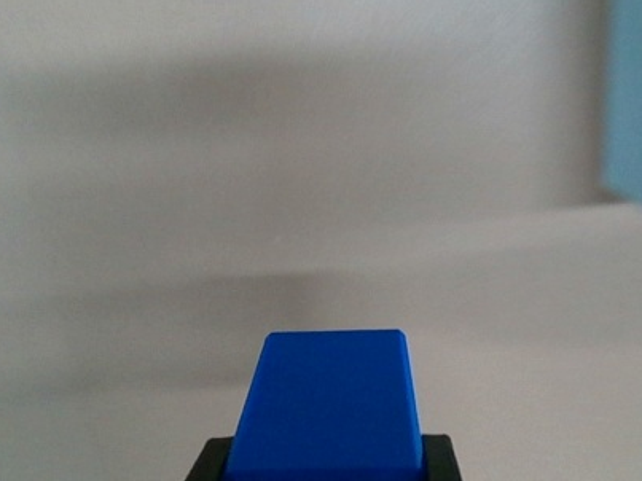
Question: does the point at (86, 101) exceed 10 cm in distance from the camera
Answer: Yes.

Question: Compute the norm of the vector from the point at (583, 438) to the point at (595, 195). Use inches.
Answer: 5.2 in.

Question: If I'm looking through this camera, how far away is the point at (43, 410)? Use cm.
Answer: 31.8 cm.

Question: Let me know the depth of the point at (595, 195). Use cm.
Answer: 26.6 cm.

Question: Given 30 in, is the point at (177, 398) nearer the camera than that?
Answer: Yes.

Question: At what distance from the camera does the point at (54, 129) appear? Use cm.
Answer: 27.2 cm.

